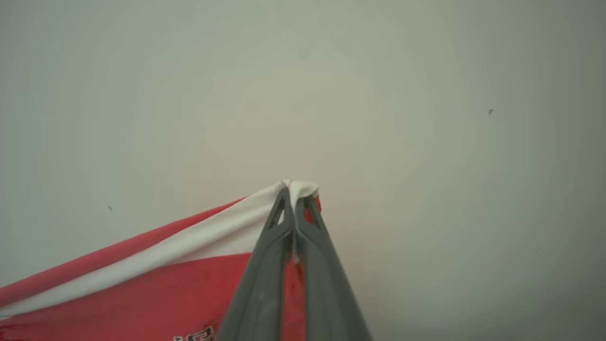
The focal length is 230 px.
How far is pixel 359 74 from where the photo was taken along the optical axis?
0.301 m

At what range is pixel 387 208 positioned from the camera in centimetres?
33.9

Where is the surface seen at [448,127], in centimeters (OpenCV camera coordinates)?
(19.3, -8.0, 30.6)

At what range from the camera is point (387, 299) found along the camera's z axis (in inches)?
14.66

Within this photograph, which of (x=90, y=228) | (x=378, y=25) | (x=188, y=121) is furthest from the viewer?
(x=90, y=228)

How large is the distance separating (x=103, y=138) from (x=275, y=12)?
31.8 cm

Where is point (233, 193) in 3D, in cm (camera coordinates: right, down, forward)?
(-10.9, 1.0, 35.3)

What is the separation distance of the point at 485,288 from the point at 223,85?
19.96 inches

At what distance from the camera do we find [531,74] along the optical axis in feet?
0.922

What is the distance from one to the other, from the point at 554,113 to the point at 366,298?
1.221 feet

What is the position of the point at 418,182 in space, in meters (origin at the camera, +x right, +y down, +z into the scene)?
(0.162, -0.008, 0.326)

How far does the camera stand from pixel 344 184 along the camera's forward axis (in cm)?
33.5

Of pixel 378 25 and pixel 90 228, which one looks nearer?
pixel 378 25

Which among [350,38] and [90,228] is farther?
[90,228]

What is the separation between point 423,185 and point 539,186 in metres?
0.164

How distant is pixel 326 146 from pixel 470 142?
0.195 meters

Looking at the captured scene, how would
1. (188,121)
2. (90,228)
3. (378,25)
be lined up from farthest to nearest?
(90,228) > (188,121) > (378,25)

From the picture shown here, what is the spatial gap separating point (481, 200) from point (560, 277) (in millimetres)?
201

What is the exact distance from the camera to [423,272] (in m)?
0.357

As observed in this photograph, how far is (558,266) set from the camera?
0.340 m

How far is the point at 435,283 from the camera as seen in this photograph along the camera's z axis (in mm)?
360

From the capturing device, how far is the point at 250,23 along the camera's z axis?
299 mm

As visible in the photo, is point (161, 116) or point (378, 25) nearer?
point (378, 25)
